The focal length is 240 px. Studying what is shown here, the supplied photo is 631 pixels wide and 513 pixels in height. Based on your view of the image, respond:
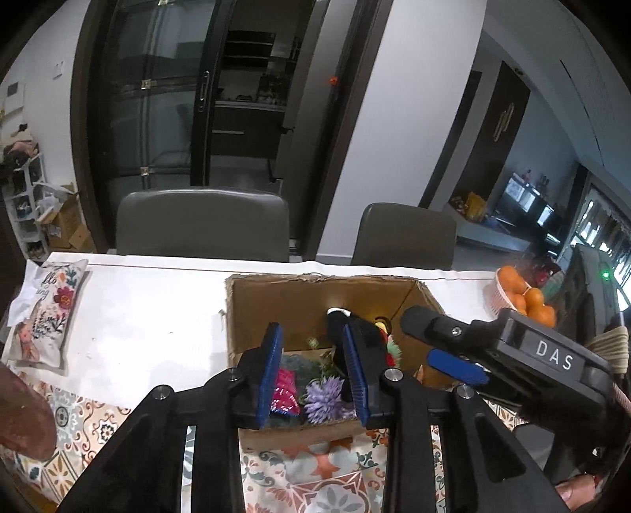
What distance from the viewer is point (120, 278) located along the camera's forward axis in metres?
0.345

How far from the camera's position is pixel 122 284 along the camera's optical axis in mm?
339

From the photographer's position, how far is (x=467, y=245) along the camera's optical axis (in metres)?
2.428

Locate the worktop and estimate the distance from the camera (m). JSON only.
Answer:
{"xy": [158, 308], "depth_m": 0.332}

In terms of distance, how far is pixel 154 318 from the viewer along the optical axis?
0.316 meters

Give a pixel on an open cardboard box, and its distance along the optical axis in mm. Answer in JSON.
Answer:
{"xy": [316, 300], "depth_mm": 261}

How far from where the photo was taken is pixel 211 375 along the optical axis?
11.08 inches

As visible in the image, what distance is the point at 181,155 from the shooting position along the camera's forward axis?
1077mm

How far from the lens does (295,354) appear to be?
1.077 feet

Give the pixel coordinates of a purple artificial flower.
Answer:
(325, 399)

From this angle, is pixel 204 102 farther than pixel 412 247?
Yes

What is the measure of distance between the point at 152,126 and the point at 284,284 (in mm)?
1302

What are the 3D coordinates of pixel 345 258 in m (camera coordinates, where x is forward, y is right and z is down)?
(1.660, 0.224, -0.067)

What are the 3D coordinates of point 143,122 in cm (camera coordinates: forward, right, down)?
(86.8, -88.8, -76.8)

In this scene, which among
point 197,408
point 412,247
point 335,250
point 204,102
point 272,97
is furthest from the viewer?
point 272,97

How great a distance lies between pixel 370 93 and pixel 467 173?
75.54 inches

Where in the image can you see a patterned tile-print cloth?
(335, 485)

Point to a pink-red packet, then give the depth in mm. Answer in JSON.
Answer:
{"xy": [285, 391], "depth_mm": 216}

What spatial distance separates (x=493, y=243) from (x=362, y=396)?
126.54 inches

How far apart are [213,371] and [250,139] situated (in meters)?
3.014

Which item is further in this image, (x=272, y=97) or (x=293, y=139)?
(x=272, y=97)

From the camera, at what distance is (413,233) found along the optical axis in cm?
60.5
